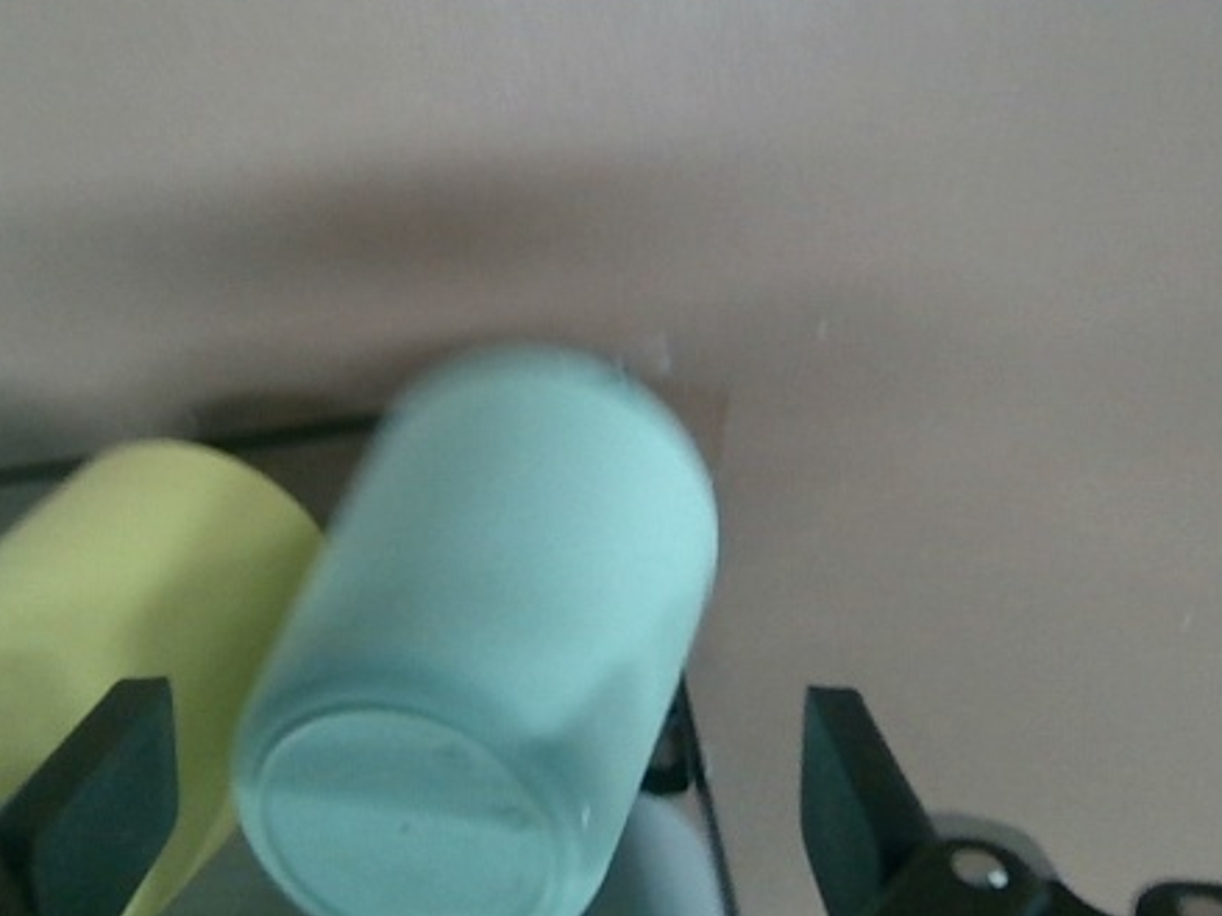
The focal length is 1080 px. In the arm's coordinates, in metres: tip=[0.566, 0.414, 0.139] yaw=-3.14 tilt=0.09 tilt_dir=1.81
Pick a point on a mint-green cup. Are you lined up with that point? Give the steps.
Mint-green cup: at (482, 647)
Where the gripper would land: (498, 711)
Gap right in the picture ≈ -0.002 m
Gap up in the picture ≈ 0.011 m
Picture right, in the arm's axes = (cos(yaw), sin(yaw)) = (cos(-3.14), sin(-3.14)) = (-1.000, -0.002)
Picture up, in the arm's axes = (-sin(yaw), cos(yaw)) = (0.002, -1.000)
Move = gap right * picture right + gap up * picture up = -0.002 * (-1.000, -0.002) + 0.011 * (0.002, -1.000) = (0.002, -0.011) m
New position = tip + move = (0.566, 0.414) + (0.002, -0.011) = (0.568, 0.403) m
Distance to move = sqrt(0.002^2 + (-0.011)^2) = 0.011 m
Lined up (within 0.02 m)? 0.011 < 0.02, so yes
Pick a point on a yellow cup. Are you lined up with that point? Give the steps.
Yellow cup: at (34, 625)
Where the gripper would land: (498, 711)
Gap right in the picture ≈ -0.075 m
Gap up in the picture ≈ 0.009 m
Picture right, in the arm's axes = (cos(yaw), sin(yaw)) = (cos(-3.14), sin(-3.14)) = (-1.000, -0.002)
Picture up, in the arm's axes = (-sin(yaw), cos(yaw)) = (0.002, -1.000)
Move = gap right * picture right + gap up * picture up = -0.075 * (-1.000, -0.002) + 0.009 * (0.002, -1.000) = (0.075, -0.009) m
New position = tip + move = (0.566, 0.414) + (0.075, -0.009) = (0.641, 0.405) m
Distance to move = sqrt(0.075^2 + (-0.009)^2) = 0.076 m
Lined up (within 0.02 m)? 0.076 >= 0.02, so no
